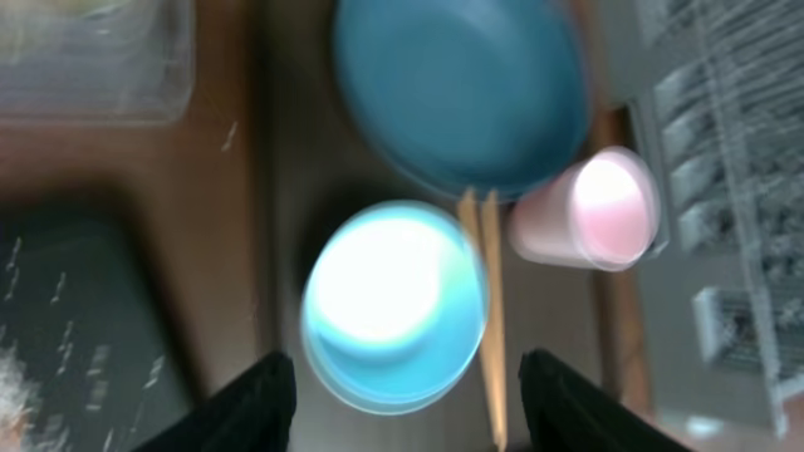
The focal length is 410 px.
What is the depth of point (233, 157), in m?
0.27
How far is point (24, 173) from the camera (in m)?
0.23
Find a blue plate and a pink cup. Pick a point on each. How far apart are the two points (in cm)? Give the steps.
Blue plate: pixel (461, 75), depth ≈ 34.2 cm
Pink cup: pixel (584, 221), depth ≈ 26.9 cm
Difference across the image ≈ 14.2 cm
Depth difference = 34.2 - 26.9 = 7.3 cm
Straight-line distance = √(difference across the image² + depth difference²) = √(14.2² + 7.3²) = 16.0 cm
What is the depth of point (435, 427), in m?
0.30
